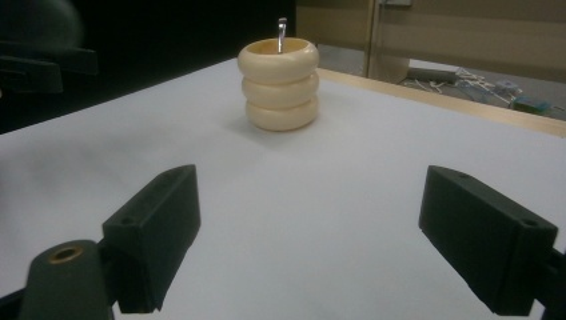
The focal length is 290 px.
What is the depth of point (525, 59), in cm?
133.2
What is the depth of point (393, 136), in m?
0.362
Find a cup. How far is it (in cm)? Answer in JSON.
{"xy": [280, 83], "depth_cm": 34.6}
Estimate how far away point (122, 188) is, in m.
0.312
